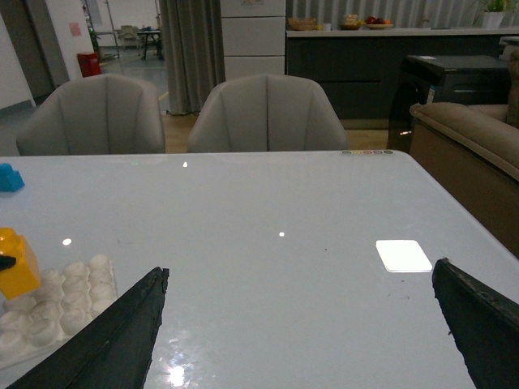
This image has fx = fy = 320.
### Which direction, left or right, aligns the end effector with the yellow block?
left

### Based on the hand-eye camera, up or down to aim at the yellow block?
down

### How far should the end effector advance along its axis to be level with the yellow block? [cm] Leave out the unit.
17.5

